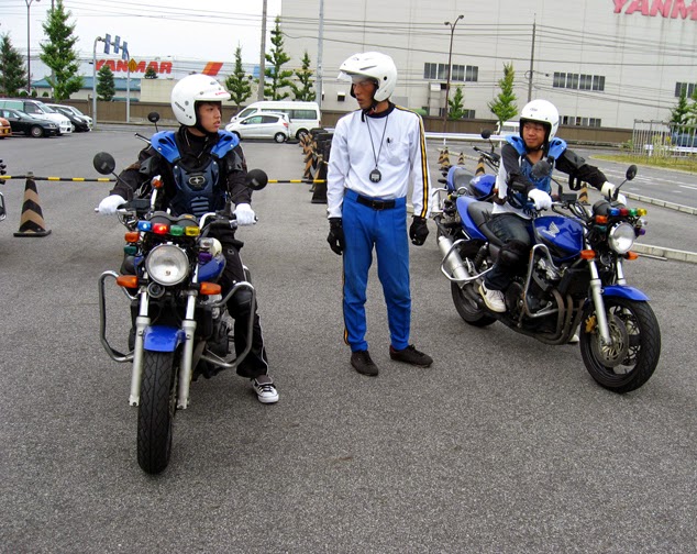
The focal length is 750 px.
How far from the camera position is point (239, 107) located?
7144cm

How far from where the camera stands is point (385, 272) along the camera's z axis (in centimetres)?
520

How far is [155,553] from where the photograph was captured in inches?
117

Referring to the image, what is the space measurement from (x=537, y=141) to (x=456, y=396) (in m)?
2.11

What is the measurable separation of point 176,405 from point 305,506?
85cm

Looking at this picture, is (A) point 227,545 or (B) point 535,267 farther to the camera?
(B) point 535,267

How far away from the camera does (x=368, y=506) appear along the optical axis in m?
3.39

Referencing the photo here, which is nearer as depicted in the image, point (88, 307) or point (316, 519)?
point (316, 519)

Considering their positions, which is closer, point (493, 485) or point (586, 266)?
point (493, 485)

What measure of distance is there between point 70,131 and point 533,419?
38.8m

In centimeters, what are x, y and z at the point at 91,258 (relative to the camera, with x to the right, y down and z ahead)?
(-295, -21, 858)

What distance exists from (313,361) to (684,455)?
8.14ft

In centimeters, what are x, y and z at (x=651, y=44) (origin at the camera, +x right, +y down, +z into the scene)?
(3141, -2411, 7750)

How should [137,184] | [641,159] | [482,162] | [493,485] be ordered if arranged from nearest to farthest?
1. [493,485]
2. [137,184]
3. [482,162]
4. [641,159]

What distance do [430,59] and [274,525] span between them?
77.2 m

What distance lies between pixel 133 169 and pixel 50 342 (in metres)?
1.75

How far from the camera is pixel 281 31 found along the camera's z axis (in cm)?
7312

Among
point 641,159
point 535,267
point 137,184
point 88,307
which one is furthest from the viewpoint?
point 641,159

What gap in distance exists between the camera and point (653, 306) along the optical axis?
7207 mm

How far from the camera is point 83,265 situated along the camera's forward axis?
823cm

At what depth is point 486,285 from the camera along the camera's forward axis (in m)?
5.91

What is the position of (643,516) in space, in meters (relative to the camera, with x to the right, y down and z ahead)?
(1.34, 1.08, 3.38)

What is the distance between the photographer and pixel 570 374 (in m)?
5.29
